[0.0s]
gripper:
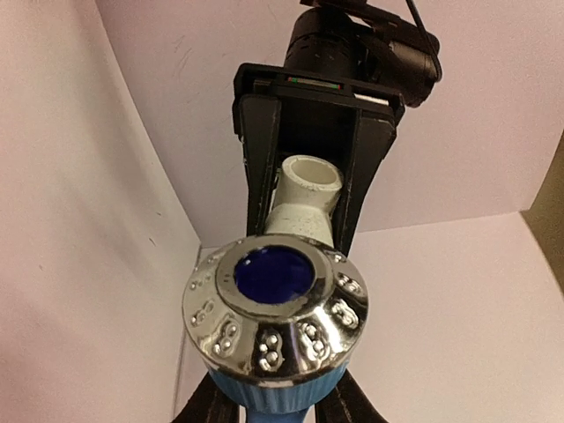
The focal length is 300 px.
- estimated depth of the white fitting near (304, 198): 14.3 centimeters.
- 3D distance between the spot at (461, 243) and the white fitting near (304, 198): 72.7 centimeters.
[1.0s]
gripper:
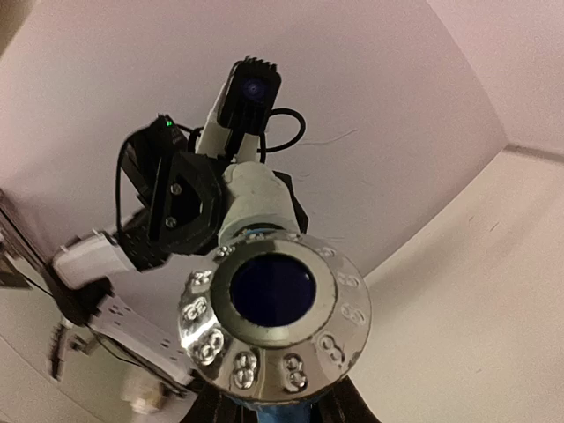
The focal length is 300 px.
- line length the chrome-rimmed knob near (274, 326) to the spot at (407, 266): 55.1 centimeters.
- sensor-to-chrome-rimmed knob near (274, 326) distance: 6.4 centimeters.
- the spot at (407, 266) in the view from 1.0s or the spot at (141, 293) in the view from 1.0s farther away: The spot at (141, 293) in the view from 1.0s.
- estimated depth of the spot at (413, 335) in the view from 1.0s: 41.0 centimeters.
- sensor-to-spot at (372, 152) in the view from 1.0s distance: 56.8 centimeters.
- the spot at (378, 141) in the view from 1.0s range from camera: 56.3 centimeters.
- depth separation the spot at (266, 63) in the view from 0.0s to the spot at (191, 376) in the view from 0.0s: 8.8 centimeters.
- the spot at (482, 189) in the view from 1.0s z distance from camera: 53.5 centimeters.
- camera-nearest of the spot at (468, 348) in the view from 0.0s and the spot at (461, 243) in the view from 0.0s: The spot at (468, 348) in the view from 0.0s.
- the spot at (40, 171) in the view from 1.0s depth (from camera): 53.6 centimeters.
